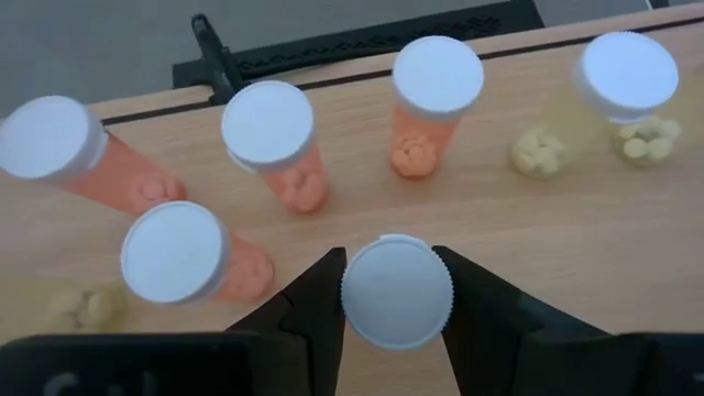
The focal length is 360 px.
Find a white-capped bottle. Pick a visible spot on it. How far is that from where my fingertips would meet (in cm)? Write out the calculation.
Where the fingertips would meet: pixel (388, 263), depth ≈ 11.0 cm
White-capped bottle: pixel (397, 292), depth ≈ 8.5 cm
Forward = object depth − fingertip depth = 8.5 − 11.0 = -2.5 cm
Right of the fingertips ≈ 0.0 cm
Down from the fingertips ≈ 0.3 cm
Total distance = √(forward² + right² + down²) = √((-2.5)² + 0.0² + 0.3²) = 2.5 cm
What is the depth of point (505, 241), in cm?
15.0
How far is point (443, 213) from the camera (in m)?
0.155
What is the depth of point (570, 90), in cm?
11.3
